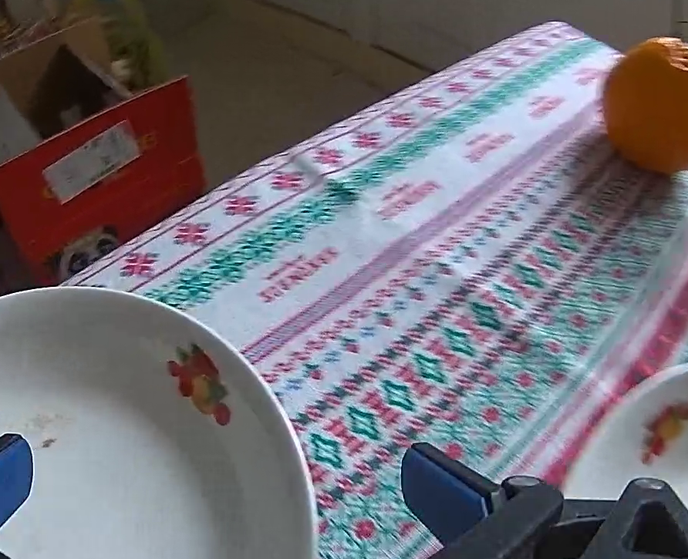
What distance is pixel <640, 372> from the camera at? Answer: 22.8 centimetres.
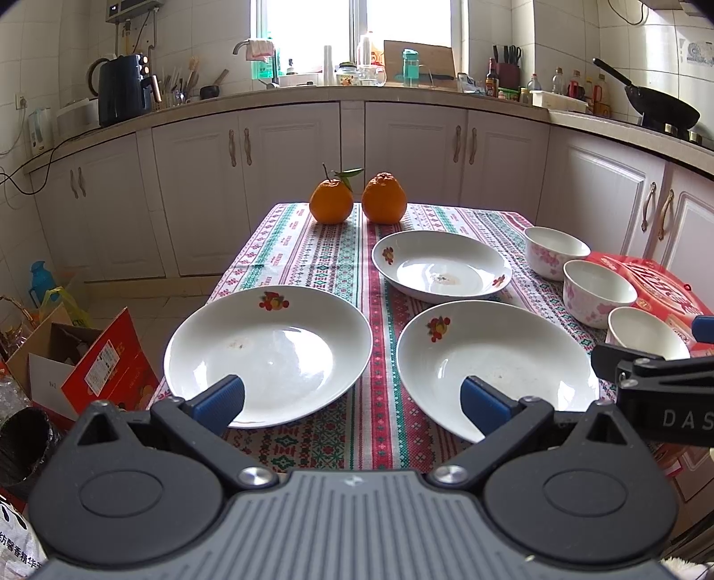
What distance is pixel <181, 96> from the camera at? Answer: 113.7 centimetres.
